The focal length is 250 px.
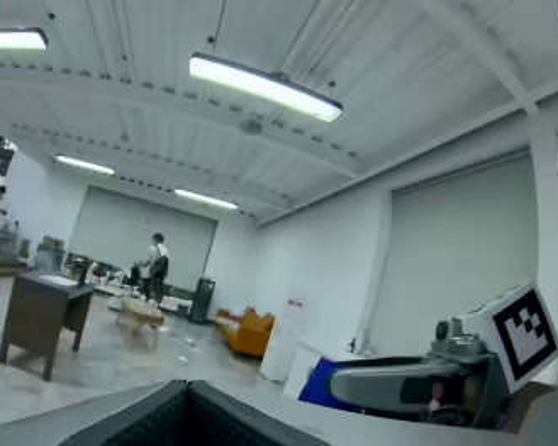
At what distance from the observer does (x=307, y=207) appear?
15.223 feet

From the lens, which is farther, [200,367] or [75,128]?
[75,128]

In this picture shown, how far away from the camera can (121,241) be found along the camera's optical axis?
425.5 centimetres

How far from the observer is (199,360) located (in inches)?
120.16

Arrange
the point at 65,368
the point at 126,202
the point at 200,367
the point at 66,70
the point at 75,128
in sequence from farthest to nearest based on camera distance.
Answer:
1. the point at 126,202
2. the point at 75,128
3. the point at 200,367
4. the point at 66,70
5. the point at 65,368

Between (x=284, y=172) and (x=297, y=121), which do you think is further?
(x=284, y=172)

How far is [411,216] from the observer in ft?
9.069

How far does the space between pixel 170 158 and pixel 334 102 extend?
3.077 meters

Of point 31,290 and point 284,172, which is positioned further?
point 284,172

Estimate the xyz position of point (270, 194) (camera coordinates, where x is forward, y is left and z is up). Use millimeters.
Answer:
(4867, 145, 531)

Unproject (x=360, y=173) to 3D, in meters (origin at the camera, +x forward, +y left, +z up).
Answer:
(3.172, -0.960, 0.573)

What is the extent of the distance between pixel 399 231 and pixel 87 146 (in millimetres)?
4913

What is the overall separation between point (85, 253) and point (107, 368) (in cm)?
312.0

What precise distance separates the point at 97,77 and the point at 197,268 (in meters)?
3.715

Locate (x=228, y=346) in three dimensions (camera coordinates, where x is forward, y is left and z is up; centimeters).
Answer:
(424.9, 80.6, -222.1)

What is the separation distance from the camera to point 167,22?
64.47 inches

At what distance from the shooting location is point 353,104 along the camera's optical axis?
2.386 m

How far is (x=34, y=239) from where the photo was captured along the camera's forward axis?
3484 millimetres

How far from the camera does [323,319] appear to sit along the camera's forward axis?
3.163 meters

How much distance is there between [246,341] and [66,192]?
176.10 inches

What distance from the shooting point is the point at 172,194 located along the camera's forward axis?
15.628ft

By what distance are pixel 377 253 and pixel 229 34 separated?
2.456 meters

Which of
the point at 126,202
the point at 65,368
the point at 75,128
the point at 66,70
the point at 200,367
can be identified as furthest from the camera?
the point at 126,202
